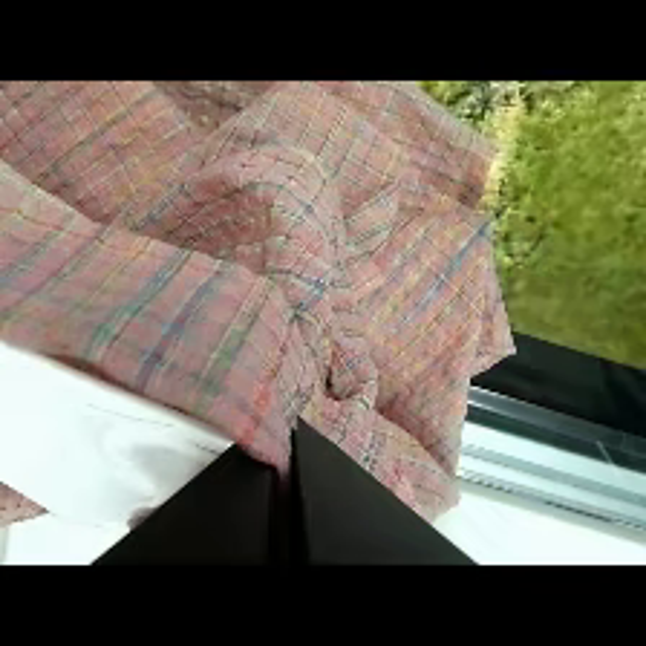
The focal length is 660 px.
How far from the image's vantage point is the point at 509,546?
0.437 metres

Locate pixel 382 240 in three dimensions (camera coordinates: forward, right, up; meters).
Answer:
(0.331, 0.051, 0.059)

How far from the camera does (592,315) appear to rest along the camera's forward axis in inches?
14.90

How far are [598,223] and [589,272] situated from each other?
2.7 cm

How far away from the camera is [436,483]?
14.48 inches

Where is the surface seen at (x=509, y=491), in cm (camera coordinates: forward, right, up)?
(42.6, 14.7, -8.6)

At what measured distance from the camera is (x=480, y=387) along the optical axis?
0.403m

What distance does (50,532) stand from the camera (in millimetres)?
471

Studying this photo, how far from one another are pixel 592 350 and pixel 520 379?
4.3 cm

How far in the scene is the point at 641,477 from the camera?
0.412m

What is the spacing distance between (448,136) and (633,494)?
0.835 ft

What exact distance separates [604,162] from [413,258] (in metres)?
0.116

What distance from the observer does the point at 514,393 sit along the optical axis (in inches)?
15.83

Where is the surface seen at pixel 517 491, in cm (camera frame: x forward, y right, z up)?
(42.5, 15.2, -8.6)

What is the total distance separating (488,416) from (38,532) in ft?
1.050

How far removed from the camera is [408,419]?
37.5 centimetres

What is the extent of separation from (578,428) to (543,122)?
0.181m

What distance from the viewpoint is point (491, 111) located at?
1.124 ft
